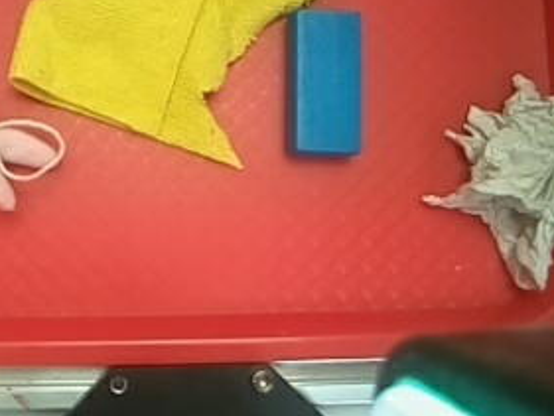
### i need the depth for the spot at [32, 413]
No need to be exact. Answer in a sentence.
The spot at [32, 413] appears at a camera distance of 0.26 metres.

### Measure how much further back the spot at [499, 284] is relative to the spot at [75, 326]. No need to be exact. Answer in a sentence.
Along the optical axis, the spot at [499, 284] lies beyond the spot at [75, 326] by 0.05 metres.

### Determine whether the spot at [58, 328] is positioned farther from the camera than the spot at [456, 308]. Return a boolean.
False

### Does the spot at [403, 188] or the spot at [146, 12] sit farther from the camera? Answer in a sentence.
Between the spot at [146, 12] and the spot at [403, 188], the one that lies farther from the camera is the spot at [403, 188].

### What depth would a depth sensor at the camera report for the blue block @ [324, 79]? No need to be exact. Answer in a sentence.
The blue block @ [324, 79] appears at a camera distance of 0.28 metres.

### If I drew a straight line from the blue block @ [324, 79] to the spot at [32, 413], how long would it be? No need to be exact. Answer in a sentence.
A straight line from the blue block @ [324, 79] to the spot at [32, 413] would be 0.19 metres long.

